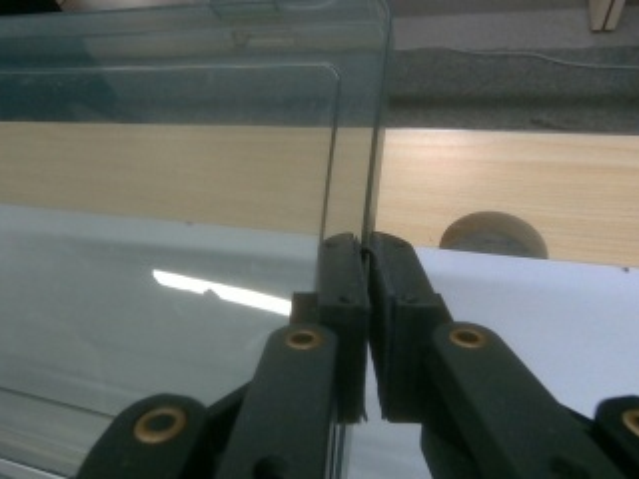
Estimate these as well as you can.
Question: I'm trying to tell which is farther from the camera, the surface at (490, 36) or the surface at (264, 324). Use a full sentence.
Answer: Depth comparison of the surface at (490, 36) and the surface at (264, 324): the farther is the surface at (490, 36).

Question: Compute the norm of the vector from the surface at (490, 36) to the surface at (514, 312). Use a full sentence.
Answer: The 3D distance between the surface at (490, 36) and the surface at (514, 312) comes to 57.8in.

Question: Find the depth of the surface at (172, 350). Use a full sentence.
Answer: Looking through the camera, the surface at (172, 350) is about 7.1in away.

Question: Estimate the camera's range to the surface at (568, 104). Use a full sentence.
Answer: The range from the camera to the surface at (568, 104) is 45.1in.

